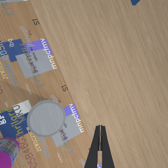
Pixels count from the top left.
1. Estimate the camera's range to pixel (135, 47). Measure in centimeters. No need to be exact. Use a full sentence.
Pixel (135, 47) appears at a camera distance of 140 centimeters.
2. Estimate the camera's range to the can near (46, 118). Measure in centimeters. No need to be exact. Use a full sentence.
The can near (46, 118) appears at a camera distance of 19 centimeters.
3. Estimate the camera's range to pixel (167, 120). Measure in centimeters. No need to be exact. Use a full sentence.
Pixel (167, 120) appears at a camera distance of 144 centimeters.
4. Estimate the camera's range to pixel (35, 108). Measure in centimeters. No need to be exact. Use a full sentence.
Pixel (35, 108) appears at a camera distance of 19 centimeters.
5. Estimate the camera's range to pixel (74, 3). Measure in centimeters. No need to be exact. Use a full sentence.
Pixel (74, 3) appears at a camera distance of 123 centimeters.
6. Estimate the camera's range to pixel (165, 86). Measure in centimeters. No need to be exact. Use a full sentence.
Pixel (165, 86) appears at a camera distance of 148 centimeters.
